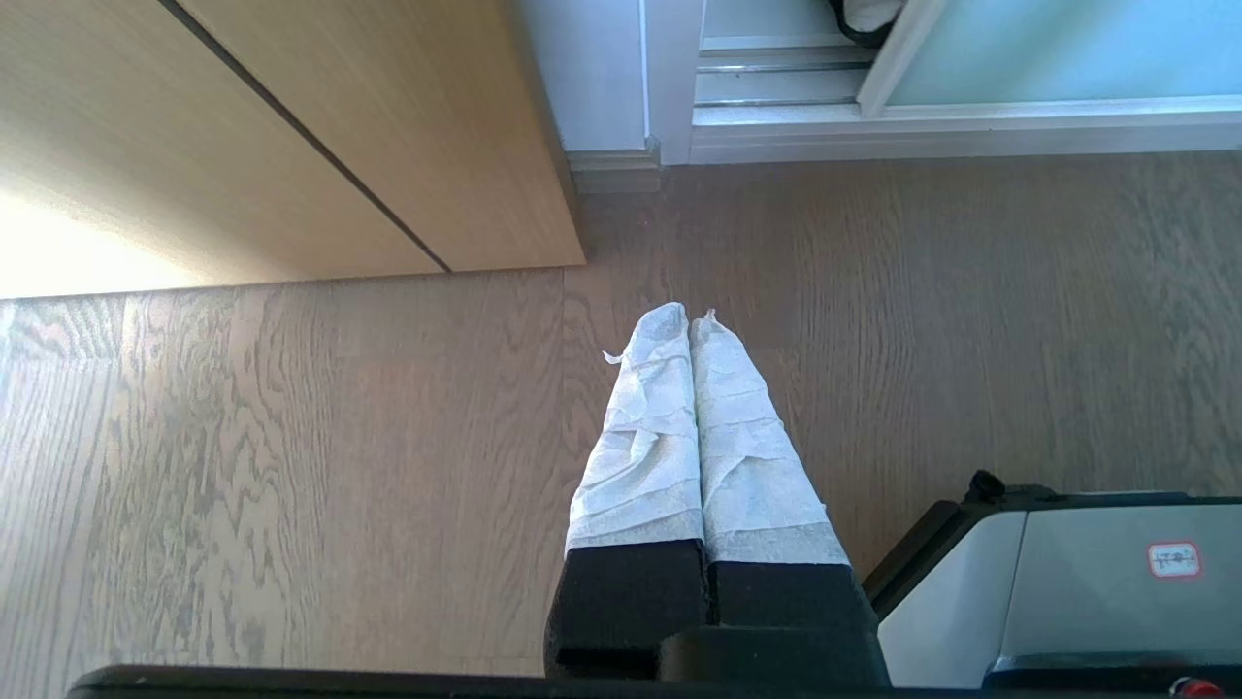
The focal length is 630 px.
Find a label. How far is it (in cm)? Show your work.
Location: (1170, 556)
Edges: (1148, 559), (1199, 559)
Size in pixels = 1199 - 1148 = 51 px
Real size ≈ 3.4 cm
Depth = focal length * real size / size in pixels = 630 * 3.4 / 51 = 42.0 cm
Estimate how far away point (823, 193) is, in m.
0.774
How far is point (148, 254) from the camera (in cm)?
63.5
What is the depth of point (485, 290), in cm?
76.0
